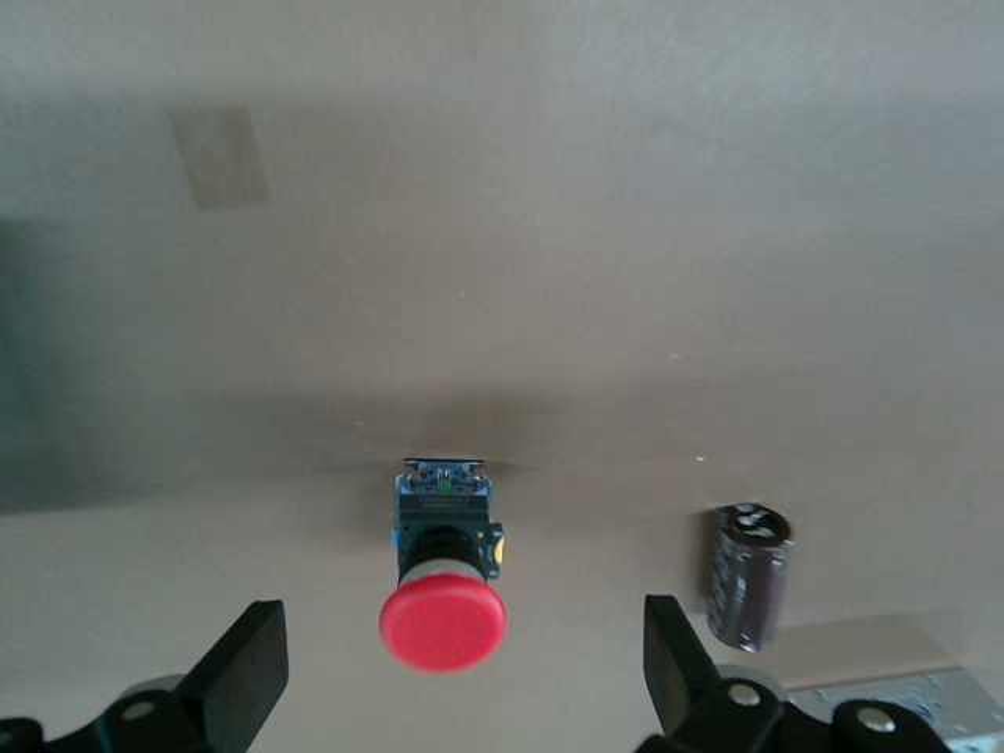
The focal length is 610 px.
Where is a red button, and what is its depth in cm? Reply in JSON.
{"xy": [443, 620], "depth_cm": 18.7}
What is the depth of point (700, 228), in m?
0.220
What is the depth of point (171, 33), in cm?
17.9
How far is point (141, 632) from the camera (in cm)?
27.1
